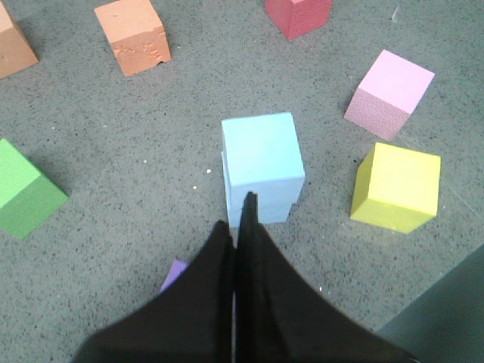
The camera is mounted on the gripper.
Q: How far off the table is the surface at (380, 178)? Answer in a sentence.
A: Its height is 62 mm.
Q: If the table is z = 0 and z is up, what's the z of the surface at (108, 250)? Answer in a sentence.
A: Its height is 0 mm.
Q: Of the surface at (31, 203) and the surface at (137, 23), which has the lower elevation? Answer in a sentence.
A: It's the surface at (31, 203).
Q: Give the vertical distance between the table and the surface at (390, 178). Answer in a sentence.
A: Its height is 62 mm.
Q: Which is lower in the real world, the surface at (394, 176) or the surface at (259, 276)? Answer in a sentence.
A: The surface at (394, 176) is lower.
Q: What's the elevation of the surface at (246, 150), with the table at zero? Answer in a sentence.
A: Its height is 120 mm.
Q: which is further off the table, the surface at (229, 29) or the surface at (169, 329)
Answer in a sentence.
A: It's the surface at (169, 329).
